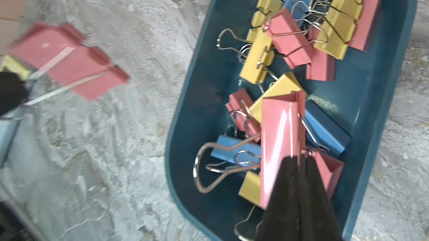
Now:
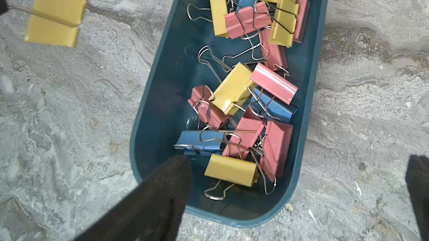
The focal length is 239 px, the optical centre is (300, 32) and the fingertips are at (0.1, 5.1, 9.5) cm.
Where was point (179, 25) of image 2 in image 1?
[219, 21]
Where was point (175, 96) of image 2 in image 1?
[214, 96]
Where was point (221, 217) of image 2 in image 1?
out of view
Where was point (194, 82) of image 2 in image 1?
[235, 82]
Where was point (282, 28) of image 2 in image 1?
[335, 34]
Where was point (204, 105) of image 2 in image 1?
[241, 116]
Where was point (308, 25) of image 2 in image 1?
[375, 33]
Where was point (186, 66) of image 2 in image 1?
[228, 64]
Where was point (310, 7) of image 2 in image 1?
[382, 6]
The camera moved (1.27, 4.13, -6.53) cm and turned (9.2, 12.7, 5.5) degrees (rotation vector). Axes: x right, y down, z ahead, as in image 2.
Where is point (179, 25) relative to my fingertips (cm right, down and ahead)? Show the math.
Match in image 1: (219, 21)
Lens distortion: small
Without the rotation = (219, 21) rotated by (-9.2, -12.7, -5.5) degrees = (154, 72)
Parallax in y = 72 − 25 = 47 px
Pixels from centre = 72 − 32 = 40 px
Depth = (focal length × move down − pixels from centre × move ahead) / parallax = (239 × 4.13 − 40 × (-6.53)) / 47 = (987.07 − (-261.2)) / 47 = 1248.27 / 47 = 26.6 cm
Right of the camera = (x − centre x) × depth / focal length = (179 − 300) × 26.6 / 239 = -13.5 cm
Down from the camera = (y − centre y) × depth / focal length = (25 − 32) × 26.6 / 239 = -0.8 cm
From the fingertips = (right, down, depth) − fingertips = (-13.5, -0.8, 26.6) − (0.1, 5.1, 9.5) = (-13.6, -5.9, 17.1) cm
Between the fingers? no
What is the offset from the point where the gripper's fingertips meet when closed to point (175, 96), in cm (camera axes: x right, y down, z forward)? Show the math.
Match in image 1: (214, 96)
Lens distortion: small
Without the rotation = (214, 96) rotated by (-9.2, -12.7, -5.5) degrees = (149, 163)
Parallax in y = 163 − 96 = 67 px
Pixels from centre = 163 − 32 = 131 px
Depth = (focal length × move down − pixels from centre × move ahead) / parallax = (239 × 4.13 − 131 × (-6.53)) / 67 = (987.07 − (-855.43)) / 67 = 1842.5 / 67 = 27.5 cm
Right of the camera ≈ -14.3 cm
Down from the camera ≈ 6.9 cm
From the fingertips = (right, down, depth) − fingertips = (-14.3, 6.9, 27.5) − (0.1, 5.1, 9.5) = (-14.4, 1.8, 18.0) cm
Between the fingers? no
